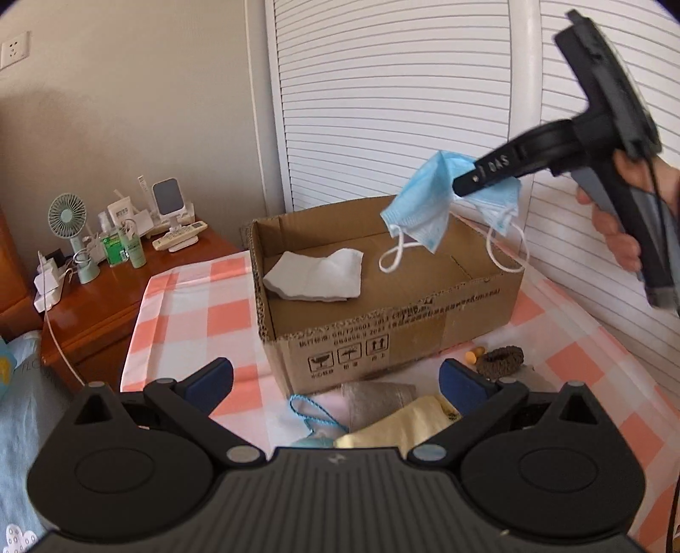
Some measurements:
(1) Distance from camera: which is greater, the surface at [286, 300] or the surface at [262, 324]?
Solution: surface at [286, 300]
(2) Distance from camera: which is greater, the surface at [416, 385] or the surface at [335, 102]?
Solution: surface at [335, 102]
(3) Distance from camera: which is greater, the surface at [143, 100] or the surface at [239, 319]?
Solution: surface at [143, 100]
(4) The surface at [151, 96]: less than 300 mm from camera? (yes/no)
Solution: No.
